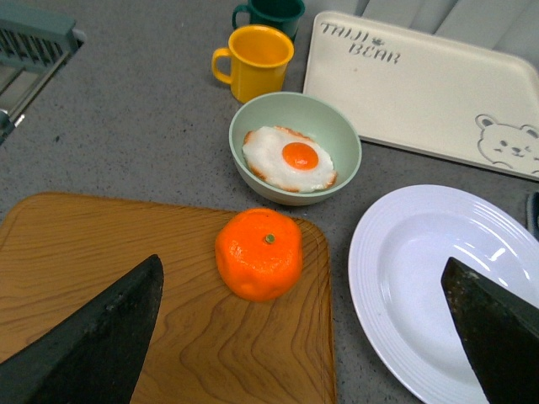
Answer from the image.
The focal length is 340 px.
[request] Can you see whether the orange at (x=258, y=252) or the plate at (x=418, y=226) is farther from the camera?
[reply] the plate
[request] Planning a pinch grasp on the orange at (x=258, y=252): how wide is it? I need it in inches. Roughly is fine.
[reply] ~3 in
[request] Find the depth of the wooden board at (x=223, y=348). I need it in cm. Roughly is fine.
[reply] ~27 cm
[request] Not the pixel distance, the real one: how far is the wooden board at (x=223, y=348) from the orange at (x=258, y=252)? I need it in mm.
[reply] ~86 mm
